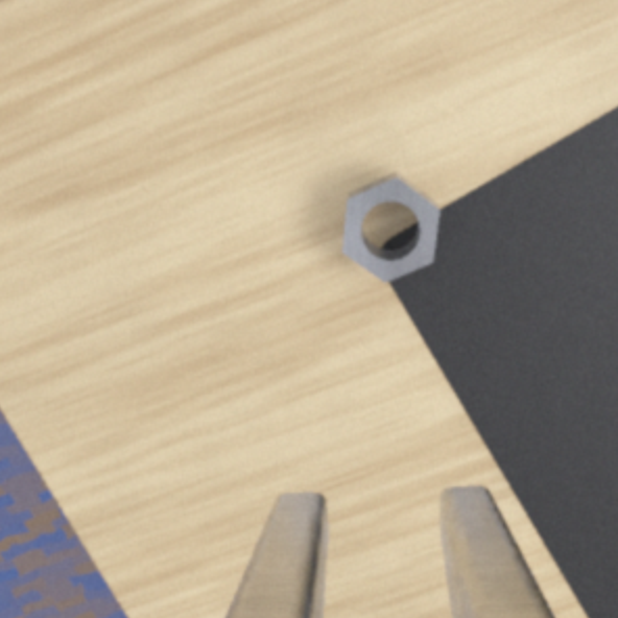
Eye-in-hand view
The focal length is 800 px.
[request] What depth would a depth sensor at the camera report for the nut at x=397, y=257? [inches] Reply in plain English.
[reply] The distance from the camera to the nut at x=397, y=257 is 11.3 inches.
[request] Depth of the point at x=218, y=614 from the viewer? [inches] Reply in plain English.
[reply] Judging by eye, the point at x=218, y=614 is 13.9 inches from the camera.
[request] Find the real distance, not the image one, between the point at x=399, y=466 and the nut at x=397, y=257. [inches] Reply in plain English.
[reply] The direct distance between the point at x=399, y=466 and the nut at x=397, y=257 works out to 3.6 inches.
